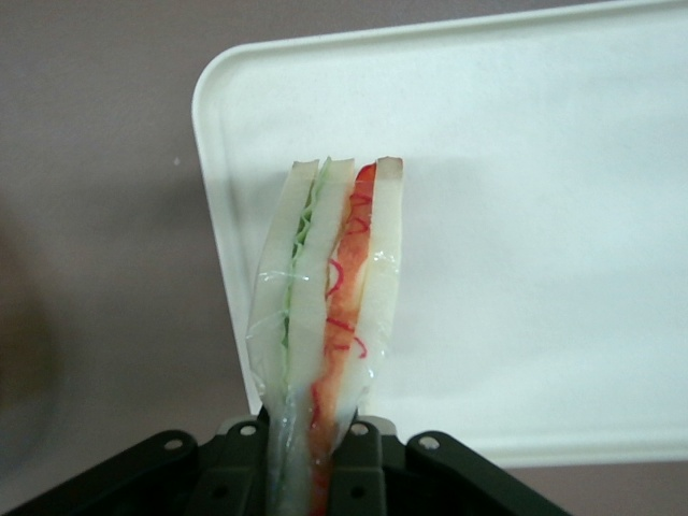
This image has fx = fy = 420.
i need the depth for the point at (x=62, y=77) 0.226 m
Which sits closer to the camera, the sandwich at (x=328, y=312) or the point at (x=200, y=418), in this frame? the sandwich at (x=328, y=312)
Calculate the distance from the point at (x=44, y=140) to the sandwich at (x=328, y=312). 0.219 m
